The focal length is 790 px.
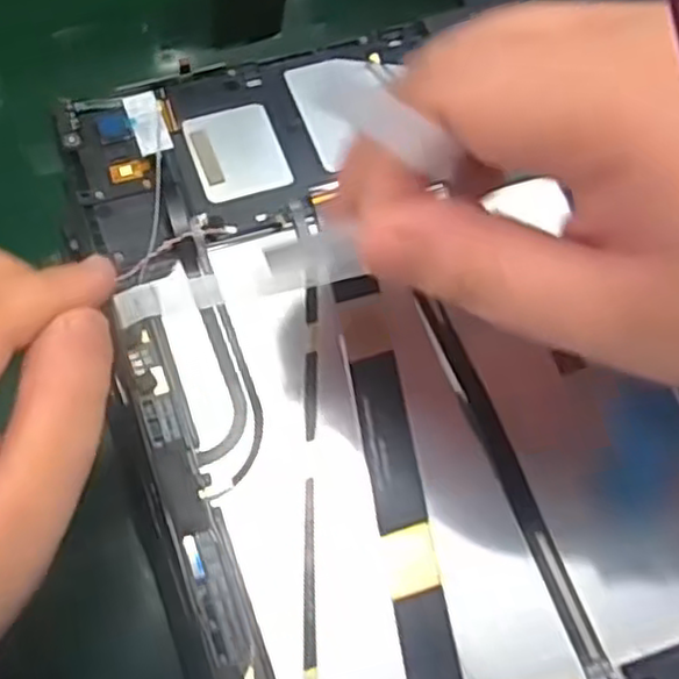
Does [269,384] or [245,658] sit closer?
[245,658]

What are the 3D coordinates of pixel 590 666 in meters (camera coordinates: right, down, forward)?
(0.056, 0.078, 0.209)

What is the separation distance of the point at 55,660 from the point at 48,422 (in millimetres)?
177

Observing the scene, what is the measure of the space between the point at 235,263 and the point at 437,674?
0.383ft

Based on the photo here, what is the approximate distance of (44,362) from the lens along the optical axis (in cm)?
17.0

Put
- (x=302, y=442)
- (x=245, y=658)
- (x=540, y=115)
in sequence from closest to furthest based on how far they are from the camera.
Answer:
1. (x=540, y=115)
2. (x=245, y=658)
3. (x=302, y=442)

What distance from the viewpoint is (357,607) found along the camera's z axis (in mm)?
201

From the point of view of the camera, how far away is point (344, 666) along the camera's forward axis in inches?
7.69

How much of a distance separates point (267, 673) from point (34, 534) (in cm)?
6.5

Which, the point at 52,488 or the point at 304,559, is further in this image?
the point at 304,559

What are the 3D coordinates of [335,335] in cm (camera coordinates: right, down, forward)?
(-0.3, -0.1, 22.4)

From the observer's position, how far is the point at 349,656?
0.644 ft

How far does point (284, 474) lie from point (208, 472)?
20 mm

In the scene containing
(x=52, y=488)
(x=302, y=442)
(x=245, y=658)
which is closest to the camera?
(x=52, y=488)

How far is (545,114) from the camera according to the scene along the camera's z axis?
0.143 meters

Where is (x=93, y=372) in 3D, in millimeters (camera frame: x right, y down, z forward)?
(-58, 8, 177)

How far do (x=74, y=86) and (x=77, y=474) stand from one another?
0.985 feet

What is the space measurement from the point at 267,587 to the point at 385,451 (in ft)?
0.153

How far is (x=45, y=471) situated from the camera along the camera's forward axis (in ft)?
0.548

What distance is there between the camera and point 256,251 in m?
0.228

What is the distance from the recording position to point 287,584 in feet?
0.651

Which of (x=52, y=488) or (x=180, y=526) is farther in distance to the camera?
(x=180, y=526)

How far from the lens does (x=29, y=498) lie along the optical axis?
0.165 metres
